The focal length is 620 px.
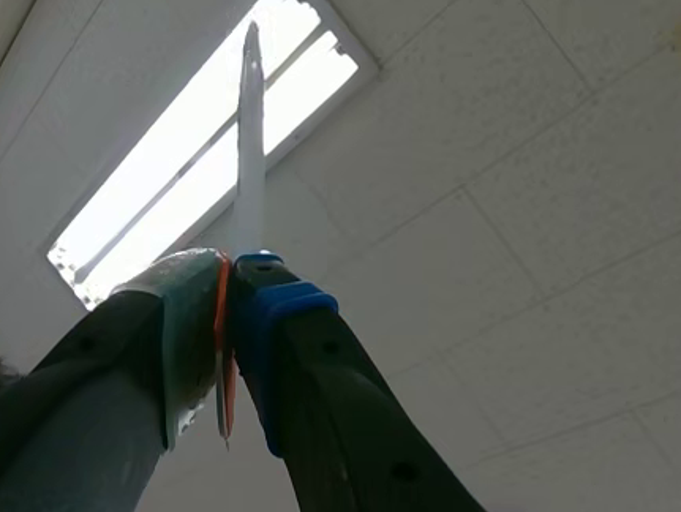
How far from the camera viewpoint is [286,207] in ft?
4.854

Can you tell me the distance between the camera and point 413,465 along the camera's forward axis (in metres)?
0.068

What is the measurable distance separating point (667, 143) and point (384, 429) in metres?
1.225

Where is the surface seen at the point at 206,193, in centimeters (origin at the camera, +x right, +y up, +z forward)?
(-35.4, 16.4, 160.2)

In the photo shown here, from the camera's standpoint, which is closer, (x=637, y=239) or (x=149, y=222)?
(x=637, y=239)

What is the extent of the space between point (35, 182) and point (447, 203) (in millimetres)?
1258

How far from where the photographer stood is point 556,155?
3.963ft

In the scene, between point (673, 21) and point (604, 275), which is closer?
point (673, 21)

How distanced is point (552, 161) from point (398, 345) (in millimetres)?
564

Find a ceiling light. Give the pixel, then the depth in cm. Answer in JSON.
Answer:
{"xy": [199, 149], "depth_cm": 154.9}

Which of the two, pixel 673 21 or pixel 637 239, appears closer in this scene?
pixel 673 21

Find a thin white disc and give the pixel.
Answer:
(248, 149)

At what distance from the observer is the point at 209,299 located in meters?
0.108

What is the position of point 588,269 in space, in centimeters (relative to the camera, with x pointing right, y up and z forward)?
(49.3, -2.7, 128.0)

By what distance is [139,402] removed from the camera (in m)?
0.087

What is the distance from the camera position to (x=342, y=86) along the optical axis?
130.0 cm

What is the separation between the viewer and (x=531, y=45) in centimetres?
114.3

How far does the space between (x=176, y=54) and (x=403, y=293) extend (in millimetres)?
781

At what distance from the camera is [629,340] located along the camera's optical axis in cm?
130.8
